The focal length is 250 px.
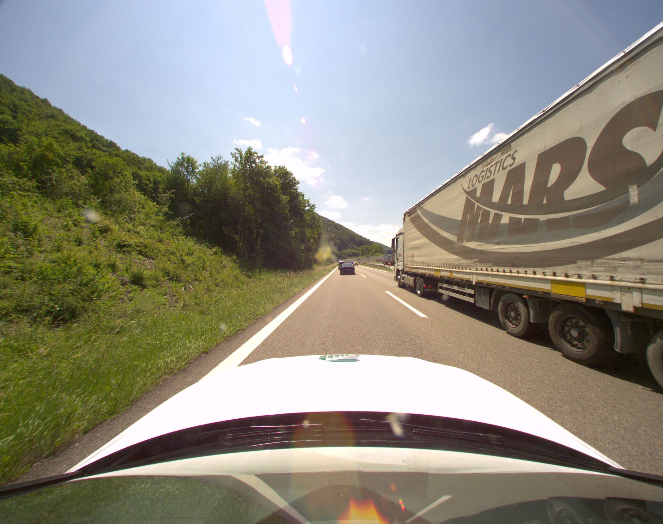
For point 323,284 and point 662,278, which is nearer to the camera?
point 662,278

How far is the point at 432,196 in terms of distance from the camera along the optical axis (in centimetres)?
903

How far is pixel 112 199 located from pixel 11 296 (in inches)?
678

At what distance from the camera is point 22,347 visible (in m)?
4.07

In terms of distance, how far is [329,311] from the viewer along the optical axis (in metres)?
7.71

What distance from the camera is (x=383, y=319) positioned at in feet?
21.6

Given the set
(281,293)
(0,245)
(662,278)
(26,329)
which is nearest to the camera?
(662,278)

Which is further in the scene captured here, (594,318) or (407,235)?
(407,235)

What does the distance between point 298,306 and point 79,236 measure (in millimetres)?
10371

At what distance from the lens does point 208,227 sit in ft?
101

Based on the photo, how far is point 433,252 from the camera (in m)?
8.96

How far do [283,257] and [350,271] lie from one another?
27.1ft

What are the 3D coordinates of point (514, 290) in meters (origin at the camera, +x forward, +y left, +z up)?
(4.89, -3.51, -0.59)

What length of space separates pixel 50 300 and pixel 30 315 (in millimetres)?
430

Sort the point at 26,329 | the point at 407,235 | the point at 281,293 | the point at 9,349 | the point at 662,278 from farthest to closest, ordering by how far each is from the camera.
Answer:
the point at 407,235 > the point at 281,293 > the point at 26,329 > the point at 9,349 > the point at 662,278

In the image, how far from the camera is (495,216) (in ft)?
17.7

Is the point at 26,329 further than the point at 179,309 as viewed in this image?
No

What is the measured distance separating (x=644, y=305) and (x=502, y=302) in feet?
8.40

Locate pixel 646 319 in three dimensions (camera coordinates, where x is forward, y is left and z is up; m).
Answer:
(2.83, -3.55, -0.66)

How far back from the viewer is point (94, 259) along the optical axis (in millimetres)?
8818

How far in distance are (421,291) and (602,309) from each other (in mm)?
7300

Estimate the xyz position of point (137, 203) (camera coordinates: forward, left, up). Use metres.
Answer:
(22.76, 18.21, 5.17)

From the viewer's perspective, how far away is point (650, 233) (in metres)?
2.70
